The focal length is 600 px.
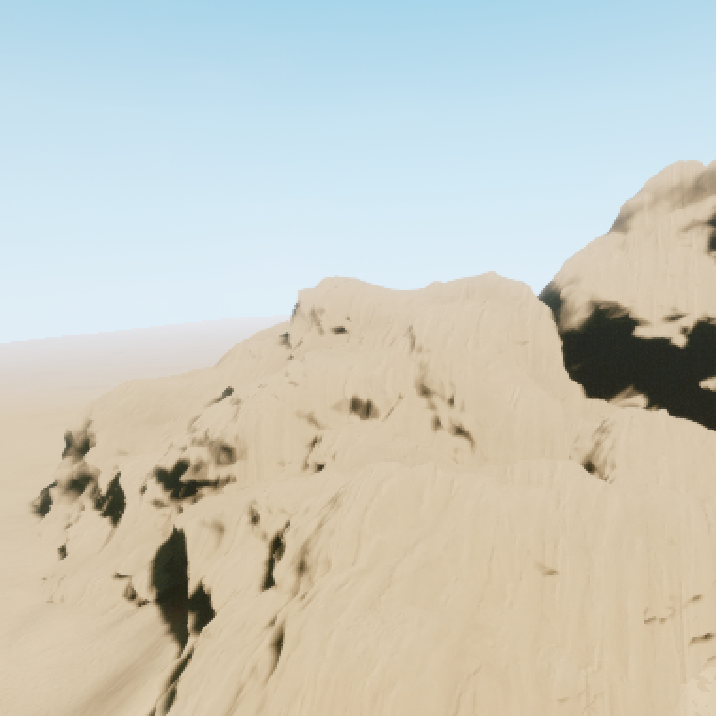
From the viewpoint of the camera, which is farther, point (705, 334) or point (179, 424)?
point (179, 424)

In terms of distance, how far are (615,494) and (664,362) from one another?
946 inches

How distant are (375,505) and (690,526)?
78.3ft

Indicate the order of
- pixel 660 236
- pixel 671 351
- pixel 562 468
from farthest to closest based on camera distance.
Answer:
pixel 660 236
pixel 671 351
pixel 562 468

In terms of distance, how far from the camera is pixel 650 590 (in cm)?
4056

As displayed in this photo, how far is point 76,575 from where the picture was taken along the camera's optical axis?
56.5 m

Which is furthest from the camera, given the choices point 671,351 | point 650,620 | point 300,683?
point 671,351

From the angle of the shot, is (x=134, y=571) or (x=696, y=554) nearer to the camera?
(x=696, y=554)

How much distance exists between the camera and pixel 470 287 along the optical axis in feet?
224

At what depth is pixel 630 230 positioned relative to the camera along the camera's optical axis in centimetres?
6898

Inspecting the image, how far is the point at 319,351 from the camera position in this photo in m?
58.3

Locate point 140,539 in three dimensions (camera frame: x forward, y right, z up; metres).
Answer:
(58.82, -19.04, -16.07)

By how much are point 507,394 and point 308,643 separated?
30.2 m

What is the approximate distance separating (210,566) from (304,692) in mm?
18725

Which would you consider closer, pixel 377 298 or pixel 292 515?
pixel 292 515

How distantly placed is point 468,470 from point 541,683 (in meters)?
17.7

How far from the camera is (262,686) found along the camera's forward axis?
2968 cm

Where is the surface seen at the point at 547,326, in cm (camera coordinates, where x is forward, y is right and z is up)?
(6532, 2145, 358)

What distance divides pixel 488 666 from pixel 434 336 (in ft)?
102

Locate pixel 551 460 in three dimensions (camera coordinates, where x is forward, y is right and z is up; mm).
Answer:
(47059, 15540, -8054)

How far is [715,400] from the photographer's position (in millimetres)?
56850

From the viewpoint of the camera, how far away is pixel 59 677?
146ft

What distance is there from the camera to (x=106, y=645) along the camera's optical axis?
47.3 m
